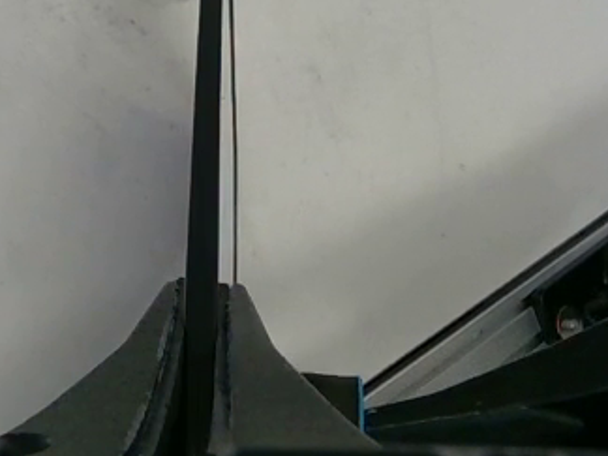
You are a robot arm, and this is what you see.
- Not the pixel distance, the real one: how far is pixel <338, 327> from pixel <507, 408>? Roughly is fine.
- 0.28 m
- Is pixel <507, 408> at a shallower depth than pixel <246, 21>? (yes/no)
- Yes
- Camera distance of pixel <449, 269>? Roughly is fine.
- 0.53 m
